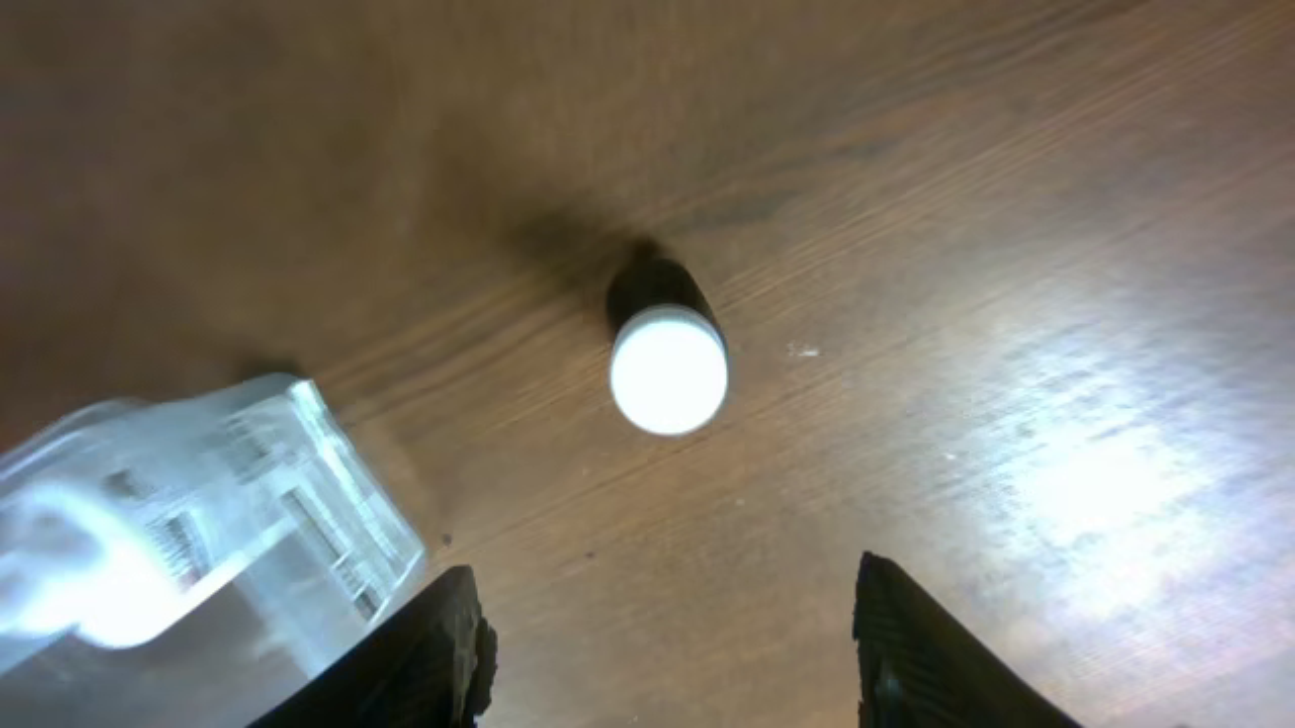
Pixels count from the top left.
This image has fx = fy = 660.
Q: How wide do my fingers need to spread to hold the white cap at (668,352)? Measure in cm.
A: I'd put it at 2.9 centimeters.
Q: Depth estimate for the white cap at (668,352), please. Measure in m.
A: It's roughly 0.164 meters from the lens.
